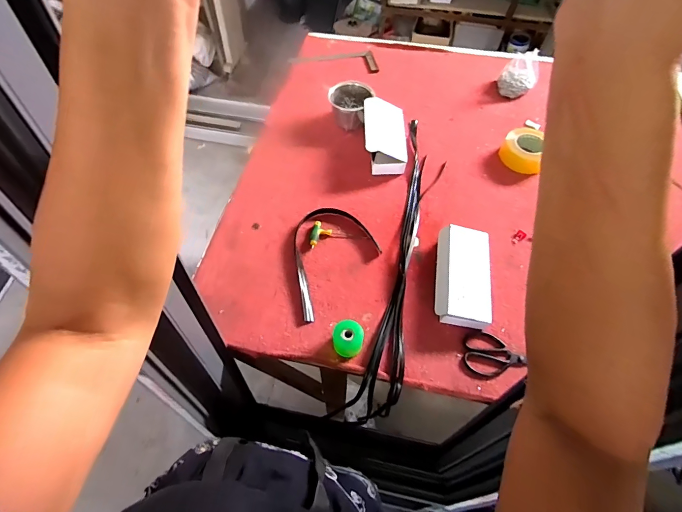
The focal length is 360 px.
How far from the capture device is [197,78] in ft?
8.16

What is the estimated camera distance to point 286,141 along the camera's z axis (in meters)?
1.02

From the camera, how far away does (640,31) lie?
0.15 m

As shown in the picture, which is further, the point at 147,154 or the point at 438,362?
the point at 438,362

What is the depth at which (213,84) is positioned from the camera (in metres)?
2.56

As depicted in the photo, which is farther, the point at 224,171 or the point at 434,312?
the point at 224,171

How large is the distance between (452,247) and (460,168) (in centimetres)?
32.7

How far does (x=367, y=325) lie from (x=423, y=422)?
0.79 metres

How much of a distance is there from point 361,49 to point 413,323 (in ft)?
3.53

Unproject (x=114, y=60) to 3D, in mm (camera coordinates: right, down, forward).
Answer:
(-112, -97, 180)

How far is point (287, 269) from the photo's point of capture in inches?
32.82

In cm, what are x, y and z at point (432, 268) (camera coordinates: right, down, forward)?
(20.9, 2.8, 83.3)

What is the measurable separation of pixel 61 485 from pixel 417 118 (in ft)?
3.81

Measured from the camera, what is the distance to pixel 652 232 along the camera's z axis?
183mm

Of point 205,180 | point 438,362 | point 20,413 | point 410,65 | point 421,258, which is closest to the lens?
point 20,413

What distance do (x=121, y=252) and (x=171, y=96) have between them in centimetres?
9.9

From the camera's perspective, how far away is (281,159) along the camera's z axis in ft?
3.22

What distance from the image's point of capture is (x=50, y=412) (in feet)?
0.69

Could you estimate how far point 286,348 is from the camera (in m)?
0.73

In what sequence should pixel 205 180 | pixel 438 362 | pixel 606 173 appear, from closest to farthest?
pixel 606 173 → pixel 438 362 → pixel 205 180

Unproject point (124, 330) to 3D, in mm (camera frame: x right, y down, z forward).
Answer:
(-151, 52, 254)

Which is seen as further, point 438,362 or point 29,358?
point 438,362

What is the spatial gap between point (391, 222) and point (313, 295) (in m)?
0.28
